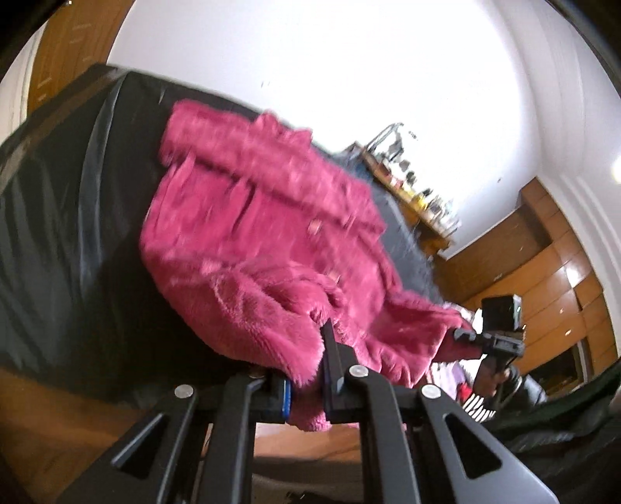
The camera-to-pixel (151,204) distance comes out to 8.8 inches.
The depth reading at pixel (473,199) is 110.8 inches.
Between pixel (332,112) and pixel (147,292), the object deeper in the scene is pixel (332,112).
